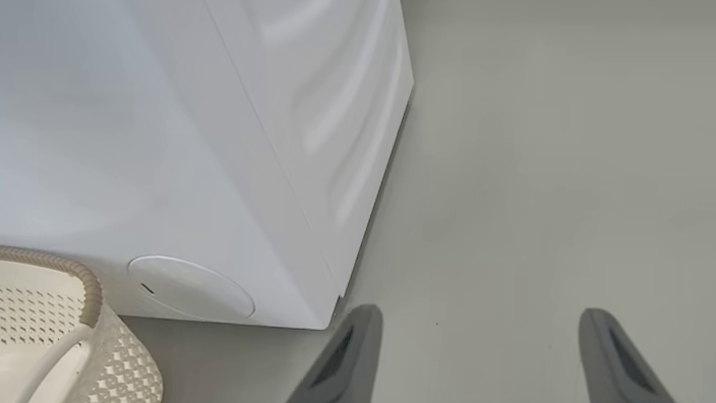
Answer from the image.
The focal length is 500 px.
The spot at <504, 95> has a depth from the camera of 65.4 centimeters.
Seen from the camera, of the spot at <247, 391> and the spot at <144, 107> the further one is the spot at <247, 391>.
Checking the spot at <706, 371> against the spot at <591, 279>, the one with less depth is the spot at <706, 371>.
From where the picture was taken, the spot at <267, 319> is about 47.3 centimeters away.
